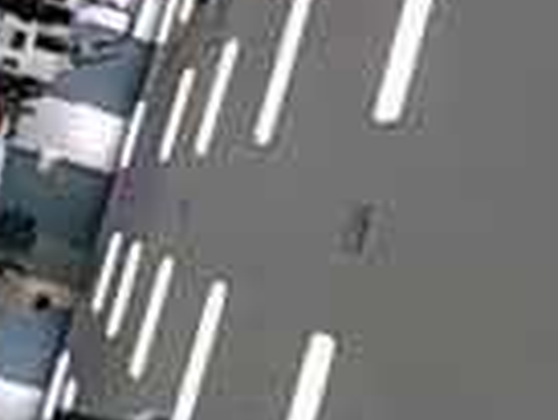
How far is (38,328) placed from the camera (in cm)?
1088.6

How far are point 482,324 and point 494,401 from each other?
0.30 meters

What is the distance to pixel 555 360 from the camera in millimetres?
2796

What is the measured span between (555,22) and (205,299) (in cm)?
411.9

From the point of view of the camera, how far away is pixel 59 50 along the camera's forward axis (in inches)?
338.95

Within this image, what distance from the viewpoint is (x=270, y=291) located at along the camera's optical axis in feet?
18.07

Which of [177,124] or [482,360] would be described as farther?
[177,124]

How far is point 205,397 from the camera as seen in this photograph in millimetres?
6186

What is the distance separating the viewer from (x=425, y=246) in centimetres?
380.3

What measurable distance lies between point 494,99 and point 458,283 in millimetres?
754

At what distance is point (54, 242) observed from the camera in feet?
35.92

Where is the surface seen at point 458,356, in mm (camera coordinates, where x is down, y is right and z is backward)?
(536, 651, -3328)

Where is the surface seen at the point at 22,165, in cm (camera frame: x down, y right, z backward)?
(-56.3, -320.9, -1080.2)

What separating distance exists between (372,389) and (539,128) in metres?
1.37

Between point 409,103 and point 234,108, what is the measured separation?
3621mm

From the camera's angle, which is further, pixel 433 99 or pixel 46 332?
pixel 46 332

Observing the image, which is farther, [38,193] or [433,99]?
[38,193]

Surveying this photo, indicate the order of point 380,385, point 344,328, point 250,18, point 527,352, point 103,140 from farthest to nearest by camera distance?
point 103,140, point 250,18, point 344,328, point 380,385, point 527,352

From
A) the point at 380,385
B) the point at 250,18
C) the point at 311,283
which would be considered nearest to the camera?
the point at 380,385

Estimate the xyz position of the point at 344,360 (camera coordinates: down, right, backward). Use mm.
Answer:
(710, 300, -4258)

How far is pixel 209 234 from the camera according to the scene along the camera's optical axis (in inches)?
291.65

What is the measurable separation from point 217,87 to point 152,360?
266.8 centimetres

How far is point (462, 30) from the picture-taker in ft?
13.24
